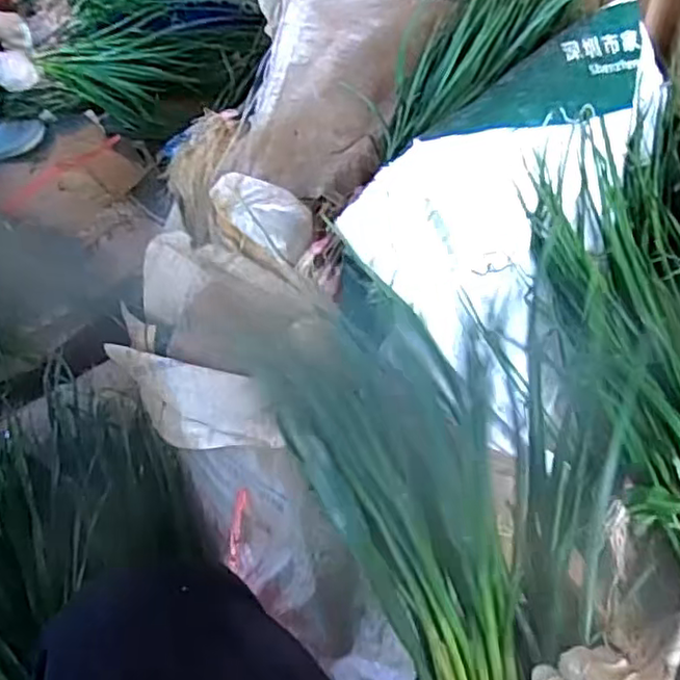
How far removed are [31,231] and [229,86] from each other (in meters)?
0.407

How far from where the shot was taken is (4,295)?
101.2 centimetres

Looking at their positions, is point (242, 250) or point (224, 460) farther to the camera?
point (242, 250)

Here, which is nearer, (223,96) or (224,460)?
(224,460)

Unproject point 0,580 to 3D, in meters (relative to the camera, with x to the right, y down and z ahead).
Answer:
(-0.341, 0.242, 0.676)

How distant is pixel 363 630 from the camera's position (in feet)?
1.936

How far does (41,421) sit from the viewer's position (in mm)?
830

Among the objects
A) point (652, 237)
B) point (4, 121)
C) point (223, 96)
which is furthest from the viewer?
point (4, 121)

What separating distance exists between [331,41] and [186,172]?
29.8cm

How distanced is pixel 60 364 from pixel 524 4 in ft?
2.376

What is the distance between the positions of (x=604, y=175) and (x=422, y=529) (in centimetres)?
38.1

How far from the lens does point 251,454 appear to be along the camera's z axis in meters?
0.626

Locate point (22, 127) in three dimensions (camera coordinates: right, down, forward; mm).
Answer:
(-660, -442, 1399)

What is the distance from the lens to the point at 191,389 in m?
0.674

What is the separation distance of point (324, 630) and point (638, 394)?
1.088ft

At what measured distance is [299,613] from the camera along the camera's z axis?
59.2 cm

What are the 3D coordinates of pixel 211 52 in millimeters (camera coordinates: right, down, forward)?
(-284, -637, 1490)

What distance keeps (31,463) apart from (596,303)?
0.629 m

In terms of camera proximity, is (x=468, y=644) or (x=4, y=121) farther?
(x=4, y=121)

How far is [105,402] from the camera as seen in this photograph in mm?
857

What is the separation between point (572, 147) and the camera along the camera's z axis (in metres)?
0.622

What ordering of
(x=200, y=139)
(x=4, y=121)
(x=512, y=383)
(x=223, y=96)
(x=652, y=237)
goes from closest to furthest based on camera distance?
(x=512, y=383), (x=652, y=237), (x=200, y=139), (x=223, y=96), (x=4, y=121)

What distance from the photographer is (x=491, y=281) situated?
60.5cm
